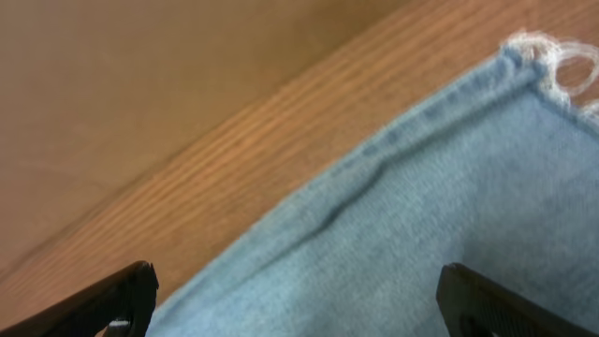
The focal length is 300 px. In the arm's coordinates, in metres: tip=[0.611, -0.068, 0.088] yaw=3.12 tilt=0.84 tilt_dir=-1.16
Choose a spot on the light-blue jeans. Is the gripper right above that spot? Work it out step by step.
Light-blue jeans: pixel (466, 187)
Where the gripper would land: (365, 273)
Offset right in the picture ~ 0.058 m
Offset up in the picture ~ 0.044 m
Picture right, in the arm's axes = (cos(yaw), sin(yaw)) = (cos(3.12), sin(3.12)) = (-1.000, 0.022)
Picture up, in the arm's axes = (-sin(yaw), cos(yaw)) = (-0.022, -1.000)
Move = offset right * picture right + offset up * picture up = 0.058 * (-1.000, 0.022) + 0.044 * (-0.022, -1.000) = (-0.059, -0.043) m
Goal = tip + move = (0.611, -0.068) + (-0.059, -0.043) = (0.552, -0.111) m
Length of the move = sqrt((-0.059)**2 + (-0.043)**2) = 0.073 m
Lined up (within 0.02 m)? 0.073 >= 0.02, so no
